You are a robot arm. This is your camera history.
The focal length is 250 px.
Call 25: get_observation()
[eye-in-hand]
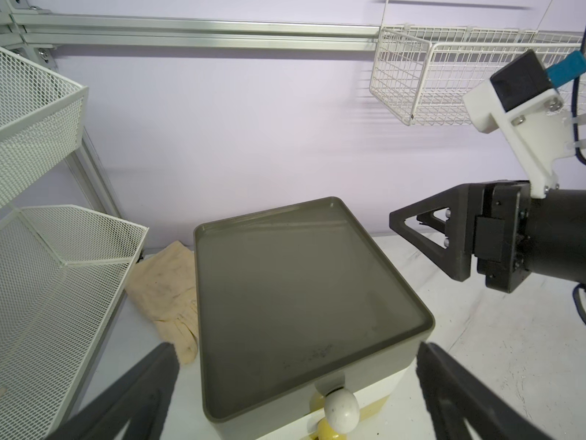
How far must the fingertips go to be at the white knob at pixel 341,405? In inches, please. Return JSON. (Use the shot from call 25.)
{"estimate_in": 5.5}
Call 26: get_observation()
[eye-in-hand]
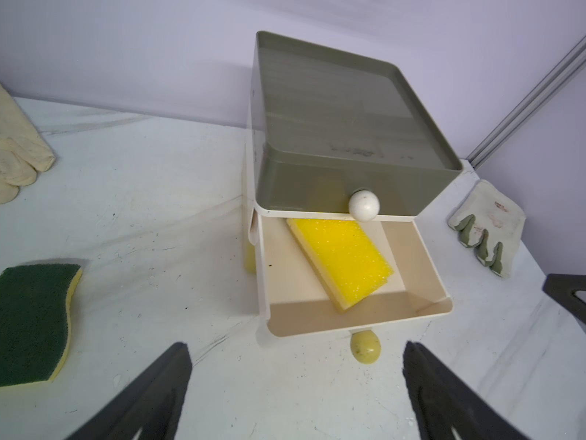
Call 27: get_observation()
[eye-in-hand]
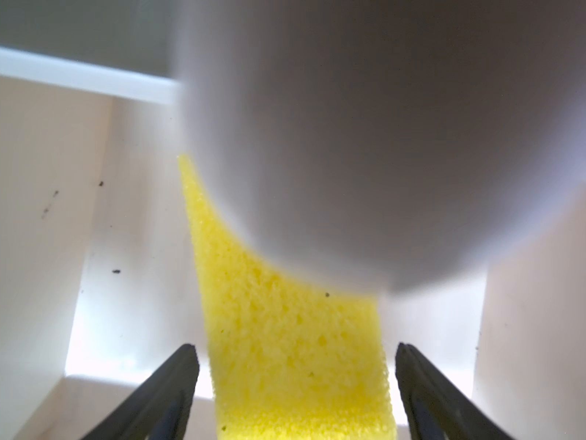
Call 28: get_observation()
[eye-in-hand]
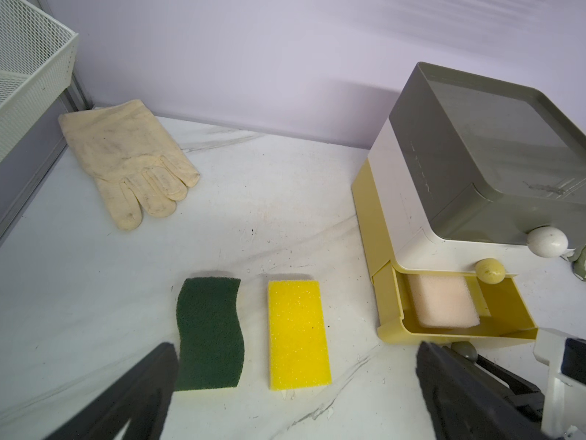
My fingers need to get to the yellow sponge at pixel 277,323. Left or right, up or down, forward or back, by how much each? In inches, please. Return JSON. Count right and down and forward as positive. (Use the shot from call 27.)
{"right_in": -0.3, "down_in": -0.6, "forward_in": 0.1}
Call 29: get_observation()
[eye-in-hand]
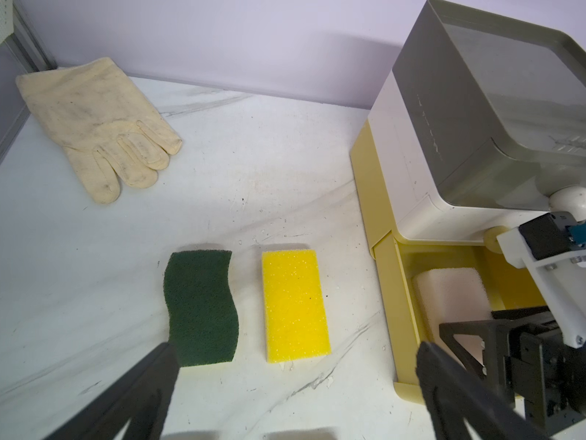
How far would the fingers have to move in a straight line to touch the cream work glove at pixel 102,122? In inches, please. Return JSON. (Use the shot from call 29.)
{"estimate_in": 16.6}
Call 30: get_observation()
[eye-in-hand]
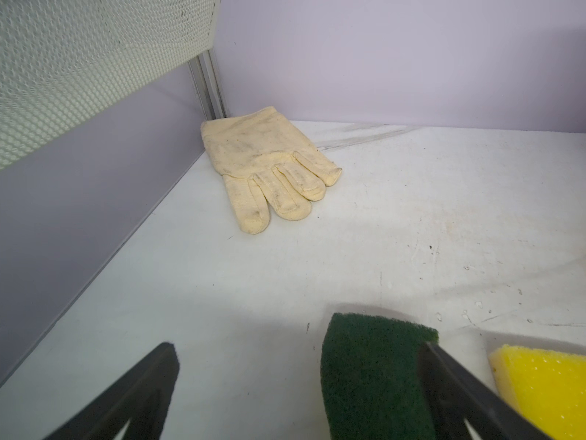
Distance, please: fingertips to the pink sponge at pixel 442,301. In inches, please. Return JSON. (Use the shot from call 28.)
{"estimate_in": 11.2}
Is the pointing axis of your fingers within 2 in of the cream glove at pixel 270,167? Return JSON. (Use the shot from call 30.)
{"estimate": true}
